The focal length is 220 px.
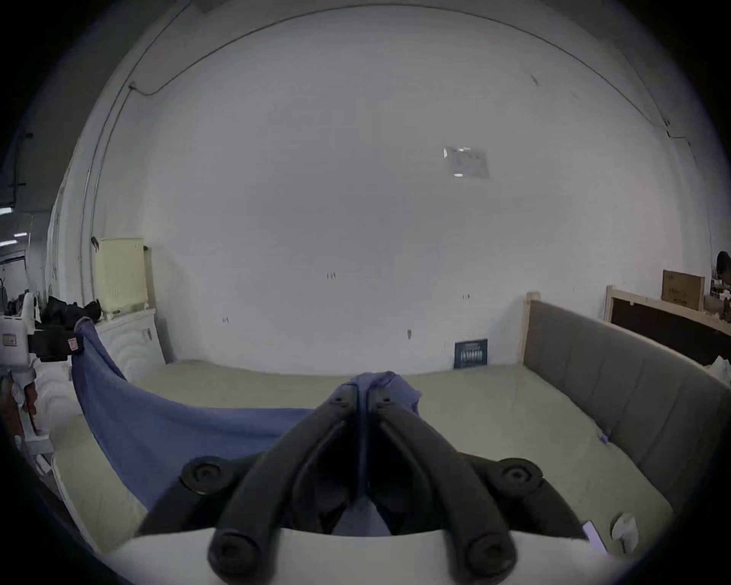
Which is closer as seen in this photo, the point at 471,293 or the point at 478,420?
the point at 478,420

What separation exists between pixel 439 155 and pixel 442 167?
0.07 m

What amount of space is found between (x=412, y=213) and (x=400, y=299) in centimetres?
38.2

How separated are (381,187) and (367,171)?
10.0 cm

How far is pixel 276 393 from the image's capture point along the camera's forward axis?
811 millimetres

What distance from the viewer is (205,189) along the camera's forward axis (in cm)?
91.9

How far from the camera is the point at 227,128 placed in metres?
0.85

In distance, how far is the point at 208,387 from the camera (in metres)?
0.78

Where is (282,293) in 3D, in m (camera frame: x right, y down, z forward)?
(-0.393, 0.002, 0.979)

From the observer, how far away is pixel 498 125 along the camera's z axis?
77.7cm

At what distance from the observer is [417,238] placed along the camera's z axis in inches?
35.69

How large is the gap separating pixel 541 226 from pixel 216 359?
1968 millimetres

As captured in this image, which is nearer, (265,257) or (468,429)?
(468,429)

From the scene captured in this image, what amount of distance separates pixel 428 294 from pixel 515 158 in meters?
0.87

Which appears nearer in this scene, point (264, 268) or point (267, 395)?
point (267, 395)

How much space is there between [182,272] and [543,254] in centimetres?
204.6

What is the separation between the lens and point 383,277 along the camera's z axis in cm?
94.0

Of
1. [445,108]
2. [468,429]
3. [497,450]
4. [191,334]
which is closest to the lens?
[497,450]

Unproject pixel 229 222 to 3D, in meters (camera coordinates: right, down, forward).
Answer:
(-0.706, -0.363, 0.944)

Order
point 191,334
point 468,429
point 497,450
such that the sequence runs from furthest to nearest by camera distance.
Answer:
1. point 191,334
2. point 468,429
3. point 497,450

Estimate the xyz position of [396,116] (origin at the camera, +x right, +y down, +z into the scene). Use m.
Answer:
(0.151, -0.853, 0.816)

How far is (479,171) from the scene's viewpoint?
835 mm

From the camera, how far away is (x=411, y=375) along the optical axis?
94.5cm
